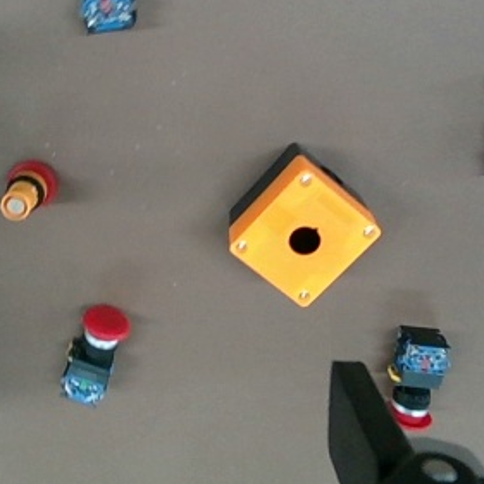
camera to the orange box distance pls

45.2 centimeters

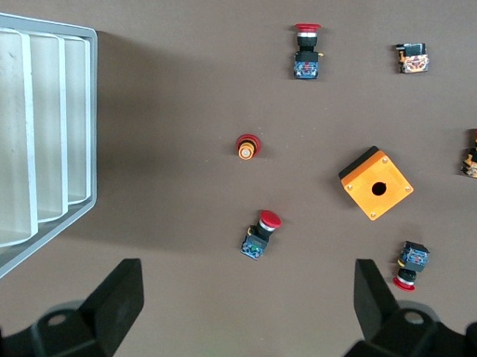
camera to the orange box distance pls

52.7 centimeters

